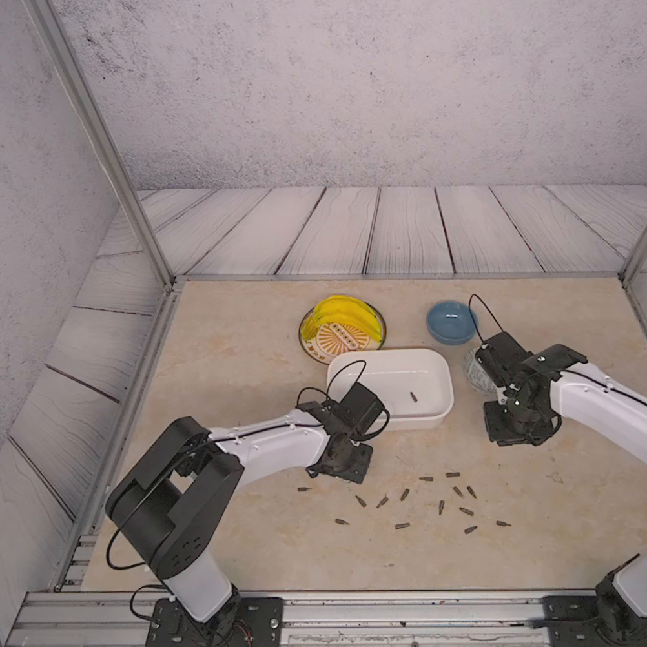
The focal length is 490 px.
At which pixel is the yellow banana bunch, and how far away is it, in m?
(351, 309), 1.085 m
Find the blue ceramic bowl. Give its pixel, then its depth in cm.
(451, 323), 112.0 cm
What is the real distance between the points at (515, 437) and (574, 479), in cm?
23.4
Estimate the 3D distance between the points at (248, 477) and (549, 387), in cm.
37.0
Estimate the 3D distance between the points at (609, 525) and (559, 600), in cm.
16.7
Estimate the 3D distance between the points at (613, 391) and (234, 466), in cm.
42.1
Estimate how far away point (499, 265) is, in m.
1.256
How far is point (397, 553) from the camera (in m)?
0.816
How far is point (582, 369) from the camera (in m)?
0.602
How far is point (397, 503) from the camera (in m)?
0.870
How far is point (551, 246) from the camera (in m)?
1.208
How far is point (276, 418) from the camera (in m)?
0.621
